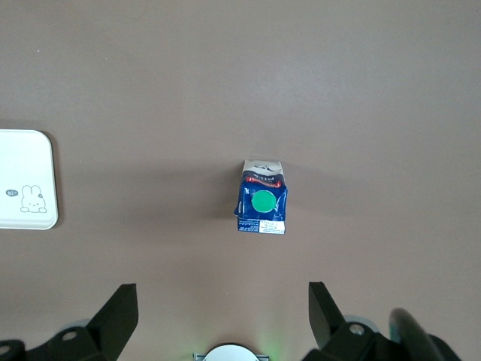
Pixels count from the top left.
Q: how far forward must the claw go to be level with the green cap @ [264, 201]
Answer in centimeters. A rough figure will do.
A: 26 cm
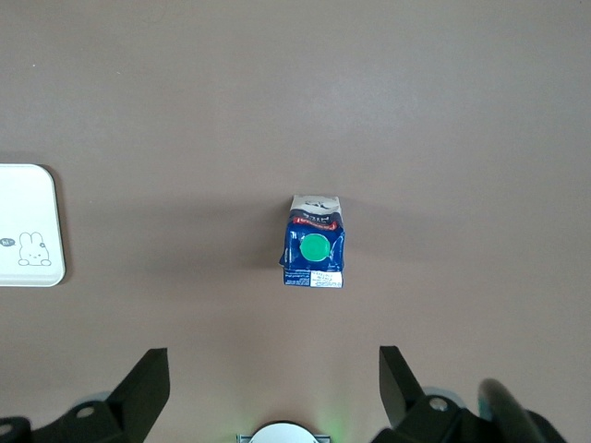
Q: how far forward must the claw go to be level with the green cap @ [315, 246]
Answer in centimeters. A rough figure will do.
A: 25 cm
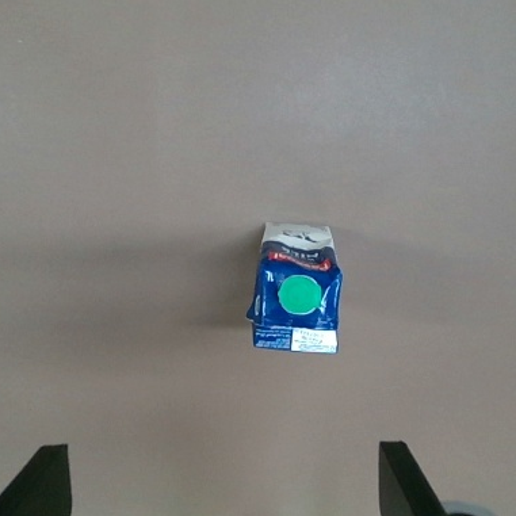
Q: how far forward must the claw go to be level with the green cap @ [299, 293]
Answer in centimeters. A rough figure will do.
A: 26 cm
